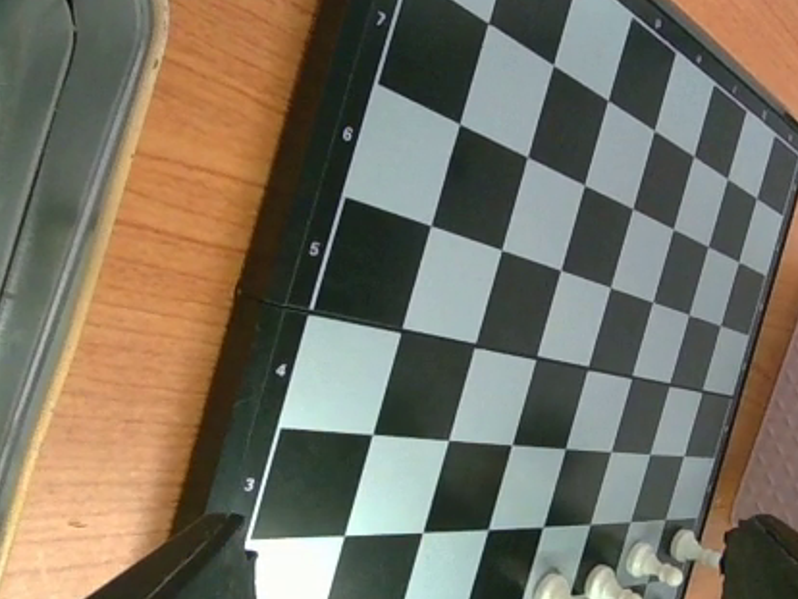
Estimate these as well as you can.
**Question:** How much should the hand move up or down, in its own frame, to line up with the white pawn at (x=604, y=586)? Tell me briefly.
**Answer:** That's 0.177 m down, gripper frame.

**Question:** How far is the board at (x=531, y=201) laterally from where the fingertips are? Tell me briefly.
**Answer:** Probably 0.014 m to the right.

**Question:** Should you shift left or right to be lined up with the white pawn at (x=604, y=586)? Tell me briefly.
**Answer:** Right, I think.

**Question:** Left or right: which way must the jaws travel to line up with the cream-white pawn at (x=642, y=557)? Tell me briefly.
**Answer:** I'd say right.

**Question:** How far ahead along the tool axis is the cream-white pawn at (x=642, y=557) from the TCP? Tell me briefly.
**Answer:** Still 0.189 m.

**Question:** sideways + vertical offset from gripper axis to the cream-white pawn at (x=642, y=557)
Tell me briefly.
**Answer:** It's 0.071 m to the right and 0.183 m down.

